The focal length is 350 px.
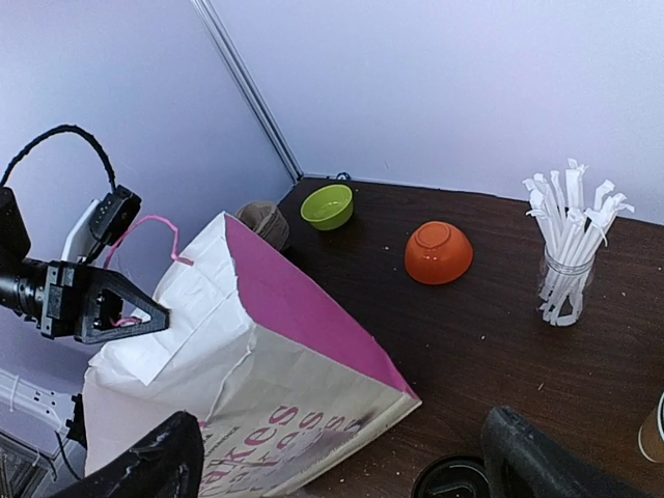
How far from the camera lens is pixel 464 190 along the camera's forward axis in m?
0.674

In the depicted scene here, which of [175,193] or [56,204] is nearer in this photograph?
[56,204]

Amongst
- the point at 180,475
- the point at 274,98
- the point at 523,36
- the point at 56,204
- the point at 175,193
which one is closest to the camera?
the point at 180,475

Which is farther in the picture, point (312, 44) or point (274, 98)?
point (274, 98)

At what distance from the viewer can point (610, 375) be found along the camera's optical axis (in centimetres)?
32.9

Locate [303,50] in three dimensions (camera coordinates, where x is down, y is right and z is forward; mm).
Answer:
(-400, -68, 643)

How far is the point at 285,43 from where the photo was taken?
65.3cm

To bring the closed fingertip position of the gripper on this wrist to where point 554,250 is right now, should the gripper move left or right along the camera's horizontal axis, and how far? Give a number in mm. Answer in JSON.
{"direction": "right", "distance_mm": 236}

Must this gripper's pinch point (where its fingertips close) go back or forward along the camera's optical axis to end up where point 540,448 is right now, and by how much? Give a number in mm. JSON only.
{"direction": "back", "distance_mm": 29}

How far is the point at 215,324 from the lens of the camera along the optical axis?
26.1 cm

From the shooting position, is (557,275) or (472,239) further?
(472,239)

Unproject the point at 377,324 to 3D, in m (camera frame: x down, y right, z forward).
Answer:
(0.120, 0.062, 0.532)

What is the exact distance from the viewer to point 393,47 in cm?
53.3

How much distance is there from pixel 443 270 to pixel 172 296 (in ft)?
1.294

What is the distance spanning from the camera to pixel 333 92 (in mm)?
694

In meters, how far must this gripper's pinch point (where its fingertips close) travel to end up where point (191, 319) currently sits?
0.211

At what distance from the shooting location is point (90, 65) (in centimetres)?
51.0

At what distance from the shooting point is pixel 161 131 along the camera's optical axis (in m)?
0.672

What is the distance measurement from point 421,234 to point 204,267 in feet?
1.229

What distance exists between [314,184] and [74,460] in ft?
2.924

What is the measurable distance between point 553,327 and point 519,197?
282mm

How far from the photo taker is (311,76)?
0.691m

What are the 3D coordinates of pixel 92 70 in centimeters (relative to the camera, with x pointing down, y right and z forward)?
(-34.5, -47.9, 51.6)

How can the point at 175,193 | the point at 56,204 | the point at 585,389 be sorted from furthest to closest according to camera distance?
the point at 175,193 → the point at 56,204 → the point at 585,389

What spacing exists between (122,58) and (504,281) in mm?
820

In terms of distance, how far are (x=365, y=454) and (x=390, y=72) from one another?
0.610 m

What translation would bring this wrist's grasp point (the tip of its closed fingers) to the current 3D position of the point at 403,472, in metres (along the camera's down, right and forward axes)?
(0.219, 0.078, 0.269)
